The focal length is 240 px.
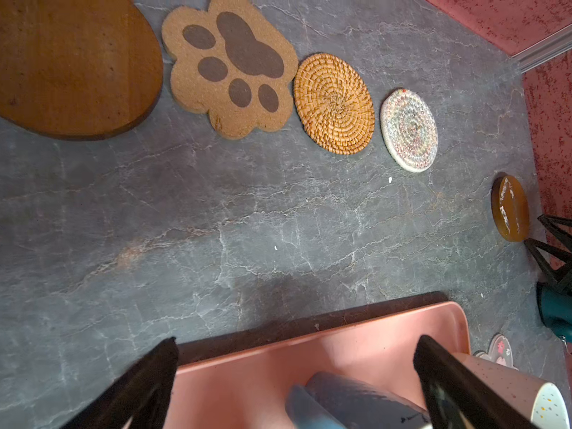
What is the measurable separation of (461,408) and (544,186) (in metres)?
0.72

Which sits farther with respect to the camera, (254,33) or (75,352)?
(254,33)

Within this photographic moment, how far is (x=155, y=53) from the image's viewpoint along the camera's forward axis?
181 mm

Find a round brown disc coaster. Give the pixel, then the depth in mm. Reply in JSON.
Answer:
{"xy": [52, 67], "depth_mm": 155}

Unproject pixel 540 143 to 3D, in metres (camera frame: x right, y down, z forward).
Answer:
(0.592, -0.153, 0.533)

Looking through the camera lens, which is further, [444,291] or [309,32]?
[444,291]

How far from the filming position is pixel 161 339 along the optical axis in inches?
6.81

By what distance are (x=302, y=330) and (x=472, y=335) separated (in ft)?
0.91

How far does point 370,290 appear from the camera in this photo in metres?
0.26

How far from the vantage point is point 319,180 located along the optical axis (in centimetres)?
24.6

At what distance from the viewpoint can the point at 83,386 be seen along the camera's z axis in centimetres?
15.3

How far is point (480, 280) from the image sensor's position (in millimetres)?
353

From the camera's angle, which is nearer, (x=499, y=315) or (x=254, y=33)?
(x=254, y=33)

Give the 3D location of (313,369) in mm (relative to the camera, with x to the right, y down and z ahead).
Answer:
(25, 130, 216)

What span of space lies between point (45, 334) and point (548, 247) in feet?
2.14

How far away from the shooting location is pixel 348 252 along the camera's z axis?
0.25 m

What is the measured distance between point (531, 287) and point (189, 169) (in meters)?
0.59

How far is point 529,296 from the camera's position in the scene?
415 millimetres
